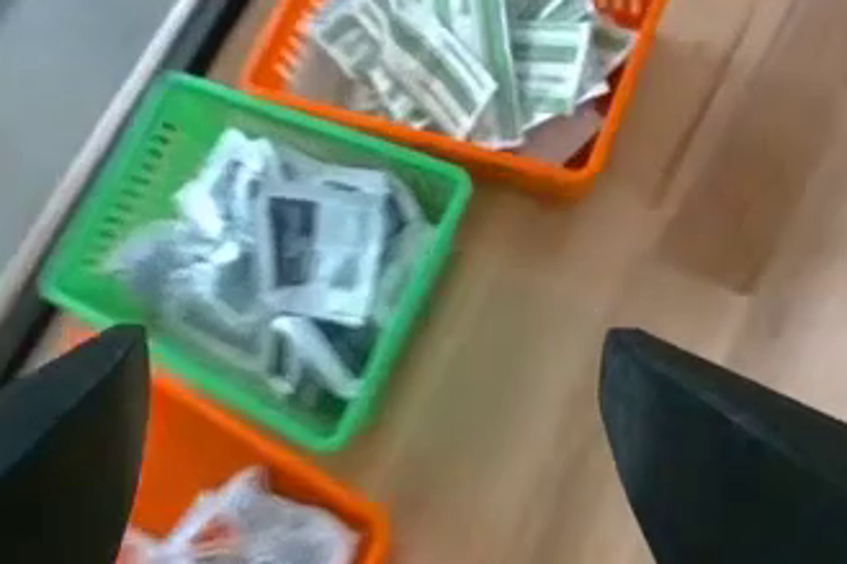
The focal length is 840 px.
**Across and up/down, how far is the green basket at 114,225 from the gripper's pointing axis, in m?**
left by 0.097 meters; down by 0.066 meters

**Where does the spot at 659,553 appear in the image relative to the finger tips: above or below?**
below

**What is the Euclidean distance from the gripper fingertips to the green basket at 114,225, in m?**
0.270 meters

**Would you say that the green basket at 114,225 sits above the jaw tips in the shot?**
yes

